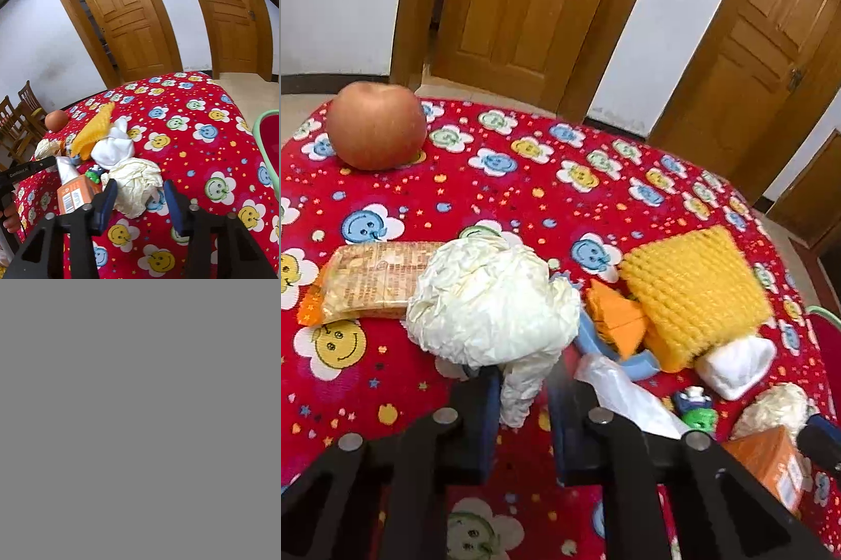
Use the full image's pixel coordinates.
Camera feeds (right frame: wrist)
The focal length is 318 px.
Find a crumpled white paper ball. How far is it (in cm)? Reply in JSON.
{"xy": [493, 307], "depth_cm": 9.3}
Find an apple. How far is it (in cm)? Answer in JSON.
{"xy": [377, 127], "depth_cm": 17.6}
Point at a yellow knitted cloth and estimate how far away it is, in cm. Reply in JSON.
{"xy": [696, 295], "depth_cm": 15.1}
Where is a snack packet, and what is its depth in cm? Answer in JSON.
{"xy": [372, 281], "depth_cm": 13.3}
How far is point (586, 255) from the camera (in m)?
0.207
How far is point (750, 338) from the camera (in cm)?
15.2
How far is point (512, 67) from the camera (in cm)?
141.4
